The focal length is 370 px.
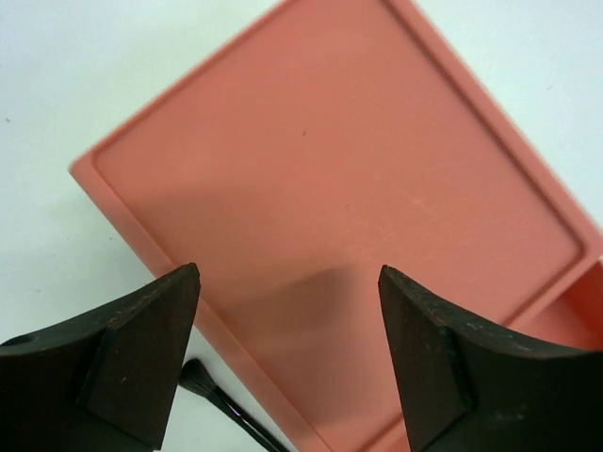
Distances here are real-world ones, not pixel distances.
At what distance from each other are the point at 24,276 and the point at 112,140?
0.694 ft

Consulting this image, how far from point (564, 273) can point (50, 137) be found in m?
0.39

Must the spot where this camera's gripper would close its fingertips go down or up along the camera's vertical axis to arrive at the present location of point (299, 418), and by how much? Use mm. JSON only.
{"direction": "down", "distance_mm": 75}

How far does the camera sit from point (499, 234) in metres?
0.19

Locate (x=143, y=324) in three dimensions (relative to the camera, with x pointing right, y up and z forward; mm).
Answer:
(-43, -26, 98)

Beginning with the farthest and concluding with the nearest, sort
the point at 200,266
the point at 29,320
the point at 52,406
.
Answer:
the point at 29,320
the point at 200,266
the point at 52,406

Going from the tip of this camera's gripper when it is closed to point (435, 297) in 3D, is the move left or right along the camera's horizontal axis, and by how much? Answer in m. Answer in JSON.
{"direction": "right", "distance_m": 0.044}

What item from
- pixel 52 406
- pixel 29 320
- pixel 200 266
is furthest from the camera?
pixel 29 320

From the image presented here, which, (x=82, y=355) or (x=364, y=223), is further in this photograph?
(x=364, y=223)

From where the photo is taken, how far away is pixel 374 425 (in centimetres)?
18.2

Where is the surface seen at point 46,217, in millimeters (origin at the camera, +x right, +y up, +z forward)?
(-222, 8, 314)

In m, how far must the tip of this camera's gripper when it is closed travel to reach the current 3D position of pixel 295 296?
0.04

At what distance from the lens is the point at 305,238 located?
185 millimetres

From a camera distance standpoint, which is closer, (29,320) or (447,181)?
(447,181)

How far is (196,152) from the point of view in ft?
0.60

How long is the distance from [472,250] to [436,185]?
0.04 meters

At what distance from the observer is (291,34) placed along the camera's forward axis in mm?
186

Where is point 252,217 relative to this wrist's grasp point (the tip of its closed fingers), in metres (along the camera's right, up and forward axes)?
(-0.020, 0.023, 0.034)

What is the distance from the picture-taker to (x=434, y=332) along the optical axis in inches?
3.36

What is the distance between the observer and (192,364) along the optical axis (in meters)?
0.31

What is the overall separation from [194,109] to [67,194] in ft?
0.67

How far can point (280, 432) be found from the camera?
31.9 centimetres

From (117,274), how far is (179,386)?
0.364 ft

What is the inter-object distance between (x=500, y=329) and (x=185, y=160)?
155 mm

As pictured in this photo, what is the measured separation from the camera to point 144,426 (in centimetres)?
9.9

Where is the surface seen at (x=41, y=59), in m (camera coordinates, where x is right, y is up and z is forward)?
(-0.229, 0.145, 0.318)

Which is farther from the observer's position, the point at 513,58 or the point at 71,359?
the point at 513,58
